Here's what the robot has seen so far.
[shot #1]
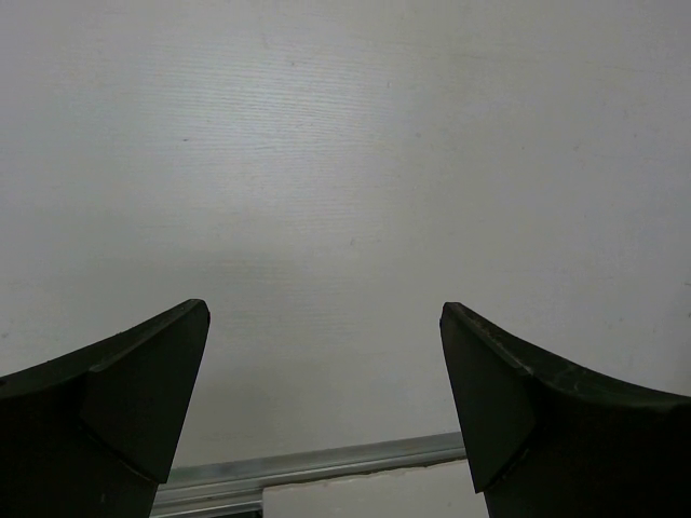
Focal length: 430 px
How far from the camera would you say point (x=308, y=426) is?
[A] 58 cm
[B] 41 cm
B
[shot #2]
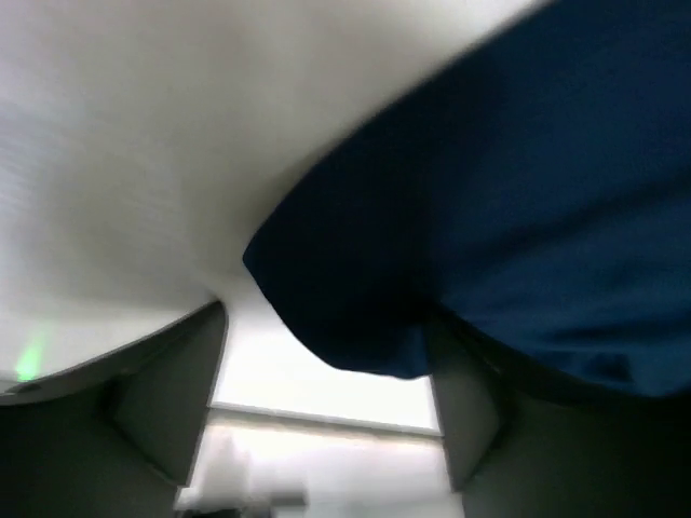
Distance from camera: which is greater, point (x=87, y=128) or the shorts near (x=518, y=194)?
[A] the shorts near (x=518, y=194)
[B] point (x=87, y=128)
A
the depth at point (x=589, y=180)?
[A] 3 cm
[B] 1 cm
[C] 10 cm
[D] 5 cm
C
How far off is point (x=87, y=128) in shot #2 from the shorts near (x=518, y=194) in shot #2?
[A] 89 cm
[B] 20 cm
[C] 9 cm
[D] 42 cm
C
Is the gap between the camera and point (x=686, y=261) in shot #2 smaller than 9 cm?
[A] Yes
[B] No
B
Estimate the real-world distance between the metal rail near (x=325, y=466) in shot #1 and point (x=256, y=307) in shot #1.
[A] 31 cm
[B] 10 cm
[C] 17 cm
C
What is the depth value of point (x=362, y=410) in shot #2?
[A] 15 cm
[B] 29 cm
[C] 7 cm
B
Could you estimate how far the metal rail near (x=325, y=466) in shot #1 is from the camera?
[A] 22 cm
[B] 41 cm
B
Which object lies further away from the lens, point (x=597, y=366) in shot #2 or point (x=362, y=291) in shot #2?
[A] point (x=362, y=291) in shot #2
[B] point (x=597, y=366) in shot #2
B
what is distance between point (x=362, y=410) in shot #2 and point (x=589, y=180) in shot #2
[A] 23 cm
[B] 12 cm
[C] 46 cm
A
